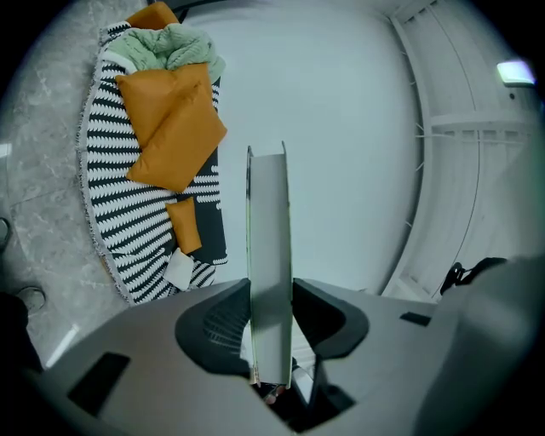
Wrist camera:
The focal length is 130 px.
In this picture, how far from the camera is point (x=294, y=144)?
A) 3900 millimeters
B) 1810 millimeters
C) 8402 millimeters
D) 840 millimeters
D
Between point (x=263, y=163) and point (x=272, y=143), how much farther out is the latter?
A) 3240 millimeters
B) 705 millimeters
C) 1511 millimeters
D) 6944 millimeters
B
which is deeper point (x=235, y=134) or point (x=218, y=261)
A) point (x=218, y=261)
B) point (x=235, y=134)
A
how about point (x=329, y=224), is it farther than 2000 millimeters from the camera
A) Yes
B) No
B
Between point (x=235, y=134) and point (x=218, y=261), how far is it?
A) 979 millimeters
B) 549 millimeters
A
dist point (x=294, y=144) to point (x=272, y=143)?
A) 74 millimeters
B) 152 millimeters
B
